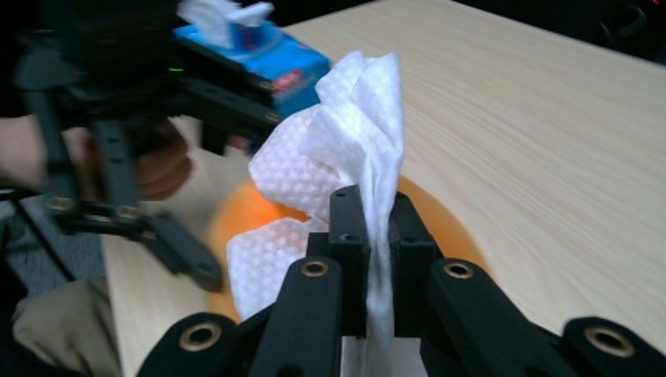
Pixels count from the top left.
[INFO] sensor-to-white wipe at (x=346, y=150) distance (centimeters): 11
[INFO] straight-line distance point (x=247, y=91) to the white wipe at (x=346, y=150) (centimeters): 13
[INFO] depth of point (x=398, y=233) (centimeters): 8
